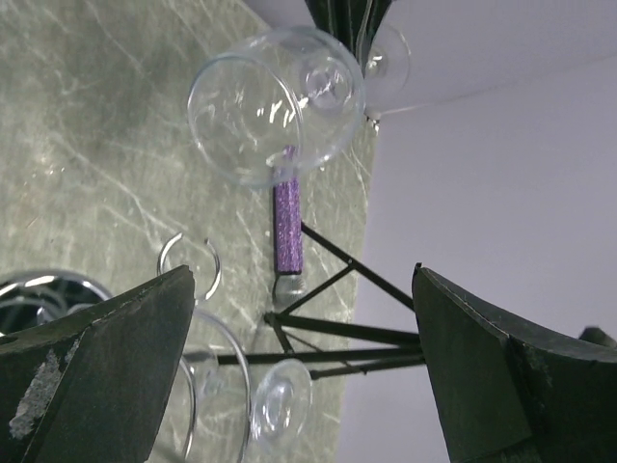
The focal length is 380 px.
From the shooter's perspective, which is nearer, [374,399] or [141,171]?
[141,171]

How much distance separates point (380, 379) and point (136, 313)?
69.1 centimetres

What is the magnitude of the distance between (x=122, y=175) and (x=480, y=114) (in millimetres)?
650

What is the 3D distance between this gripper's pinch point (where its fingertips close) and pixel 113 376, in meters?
0.075

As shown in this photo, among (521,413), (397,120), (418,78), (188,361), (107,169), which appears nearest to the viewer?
(521,413)

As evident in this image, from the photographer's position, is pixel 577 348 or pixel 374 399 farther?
pixel 374 399

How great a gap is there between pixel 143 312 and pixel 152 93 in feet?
1.433

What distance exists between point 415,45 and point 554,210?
0.367m

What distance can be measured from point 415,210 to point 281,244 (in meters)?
0.318

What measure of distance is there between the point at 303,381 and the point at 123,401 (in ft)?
0.760

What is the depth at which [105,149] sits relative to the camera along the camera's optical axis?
422 mm

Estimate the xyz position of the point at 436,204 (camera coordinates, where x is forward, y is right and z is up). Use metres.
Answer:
(0.748, 0.238, 0.048)

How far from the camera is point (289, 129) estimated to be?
0.643 ft

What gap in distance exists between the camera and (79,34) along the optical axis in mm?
406

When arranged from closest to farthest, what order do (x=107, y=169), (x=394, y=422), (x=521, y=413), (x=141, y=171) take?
1. (x=521, y=413)
2. (x=107, y=169)
3. (x=141, y=171)
4. (x=394, y=422)

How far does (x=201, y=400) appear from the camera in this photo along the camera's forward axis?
0.501 meters

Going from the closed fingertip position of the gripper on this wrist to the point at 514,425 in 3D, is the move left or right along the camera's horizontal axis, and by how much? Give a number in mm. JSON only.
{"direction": "right", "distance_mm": 44}

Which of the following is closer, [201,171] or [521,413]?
[521,413]

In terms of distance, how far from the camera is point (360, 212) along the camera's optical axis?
812 millimetres

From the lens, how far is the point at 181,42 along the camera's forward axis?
1.641 ft

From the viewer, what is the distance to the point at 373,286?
77.7 centimetres

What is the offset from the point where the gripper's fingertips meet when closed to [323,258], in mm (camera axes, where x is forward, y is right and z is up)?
(562, 20, -37)

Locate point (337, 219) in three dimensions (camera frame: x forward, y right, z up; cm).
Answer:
(75.1, 4.4, 2.0)

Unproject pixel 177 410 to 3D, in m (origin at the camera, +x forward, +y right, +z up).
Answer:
(0.476, -0.175, -0.229)

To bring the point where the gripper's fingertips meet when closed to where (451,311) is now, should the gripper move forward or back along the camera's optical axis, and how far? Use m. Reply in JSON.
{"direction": "back", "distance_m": 0.043}

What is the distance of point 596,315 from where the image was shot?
543 mm

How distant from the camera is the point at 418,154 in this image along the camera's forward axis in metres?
0.805
